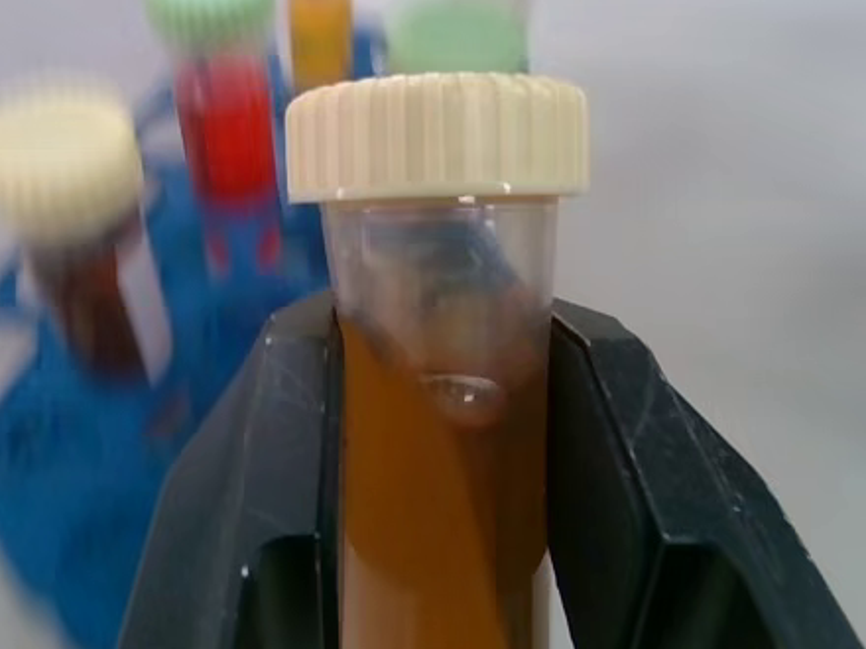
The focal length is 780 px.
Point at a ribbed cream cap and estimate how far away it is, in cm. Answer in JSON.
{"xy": [437, 134], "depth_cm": 7.5}
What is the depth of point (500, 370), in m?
0.080
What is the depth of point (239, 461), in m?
0.065
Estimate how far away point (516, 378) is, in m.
0.081
